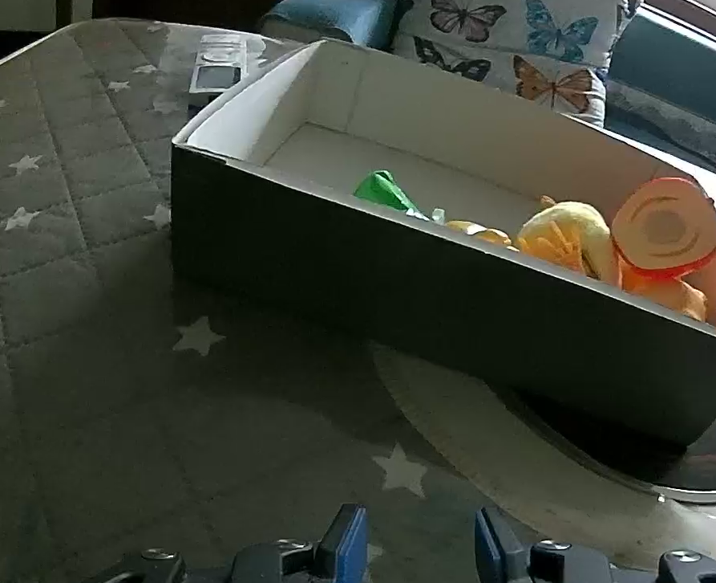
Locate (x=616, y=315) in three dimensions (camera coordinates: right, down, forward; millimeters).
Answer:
(103, 8, 222)

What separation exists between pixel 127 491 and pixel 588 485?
7.30 inches

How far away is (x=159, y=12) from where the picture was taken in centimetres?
210.8

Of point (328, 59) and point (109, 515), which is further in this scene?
point (328, 59)

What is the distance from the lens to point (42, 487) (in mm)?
186

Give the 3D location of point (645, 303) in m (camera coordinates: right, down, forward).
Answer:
(0.114, 0.003, 0.219)

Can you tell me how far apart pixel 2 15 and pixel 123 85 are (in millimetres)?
2336

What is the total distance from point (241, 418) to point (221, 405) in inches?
0.42

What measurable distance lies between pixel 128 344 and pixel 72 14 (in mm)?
2378

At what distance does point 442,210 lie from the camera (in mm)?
359

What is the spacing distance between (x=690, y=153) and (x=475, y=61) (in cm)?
76.3

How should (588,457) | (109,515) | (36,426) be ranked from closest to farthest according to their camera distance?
(109,515) → (36,426) → (588,457)

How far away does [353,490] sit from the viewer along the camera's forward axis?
210 millimetres

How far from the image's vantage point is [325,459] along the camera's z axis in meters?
0.218

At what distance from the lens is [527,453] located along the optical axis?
0.238 metres

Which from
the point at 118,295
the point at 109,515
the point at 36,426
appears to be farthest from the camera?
the point at 118,295

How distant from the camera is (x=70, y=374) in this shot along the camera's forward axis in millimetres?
227

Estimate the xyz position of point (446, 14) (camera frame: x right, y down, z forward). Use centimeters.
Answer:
(21.7, -75.4, 147.6)

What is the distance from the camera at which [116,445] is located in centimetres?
20.6

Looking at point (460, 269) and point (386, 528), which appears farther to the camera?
point (460, 269)

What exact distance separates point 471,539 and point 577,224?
159 millimetres

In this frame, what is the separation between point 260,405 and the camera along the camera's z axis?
23.3 centimetres

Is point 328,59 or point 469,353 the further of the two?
point 328,59
